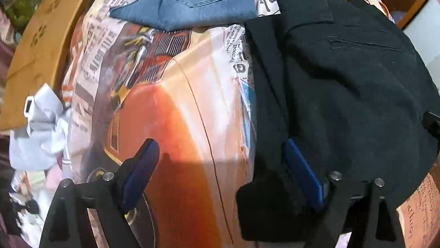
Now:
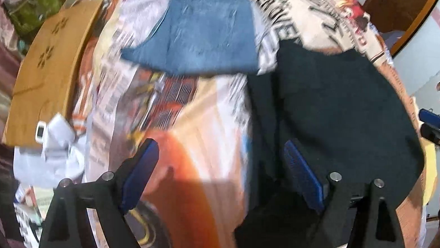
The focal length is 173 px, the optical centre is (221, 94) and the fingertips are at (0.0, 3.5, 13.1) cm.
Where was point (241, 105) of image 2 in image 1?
[240, 54]
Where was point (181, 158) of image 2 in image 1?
[168, 112]
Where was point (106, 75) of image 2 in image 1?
[93, 33]
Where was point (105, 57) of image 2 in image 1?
[93, 17]
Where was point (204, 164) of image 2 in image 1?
[197, 118]
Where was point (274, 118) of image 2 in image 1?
[280, 59]
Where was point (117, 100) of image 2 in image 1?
[103, 55]
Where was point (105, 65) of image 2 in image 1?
[92, 23]
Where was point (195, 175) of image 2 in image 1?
[185, 130]
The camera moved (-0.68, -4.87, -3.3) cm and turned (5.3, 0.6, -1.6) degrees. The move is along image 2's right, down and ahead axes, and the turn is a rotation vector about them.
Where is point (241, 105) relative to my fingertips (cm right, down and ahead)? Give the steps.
In image 1: (240, 54)
Lens distortion: small
Without the rotation = (240, 54) rotated by (-5.3, -0.6, 1.6) degrees = (239, 71)
Shift in y = 71 − 105 = -34 px
Pixels from centre = 71 − 94 = -23 px
Depth = (focal length × move down − pixels from centre × move ahead) / shift = (173 × (-4.87) − (-23) × (-3.3)) / (-34) = (-842.51 − 75.9) / (-34) = -918.41 / (-34) = 27.0 cm
Right of the camera = (x − centre x) × depth / focal length = (241 − 221) × 27.0 / 173 = 3.1 cm
Down from the camera = (y − centre y) × depth / focal length = (105 − 94) × 27.0 / 173 = 1.7 cm
Offset = (right, down, depth) − fingertips = (3.1, 1.7, 27.0) − (0.0, 3.5, 13.1) = (3.1, -1.8, 13.9) cm
Is that point where the fingertips would close? no
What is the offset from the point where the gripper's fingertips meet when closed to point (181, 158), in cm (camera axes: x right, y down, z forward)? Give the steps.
In image 1: (168, 112)
Lens distortion: too large to triangulate
Depth by eye ≈ 21.2 cm
Right of the camera ≈ -5.3 cm
Down from the camera ≈ 8.4 cm
Offset = (right, down, depth) − fingertips = (-5.3, 8.4, 21.2) − (0.0, 3.5, 13.1) = (-5.3, 4.9, 8.1) cm
Is that point where the fingertips would close? no
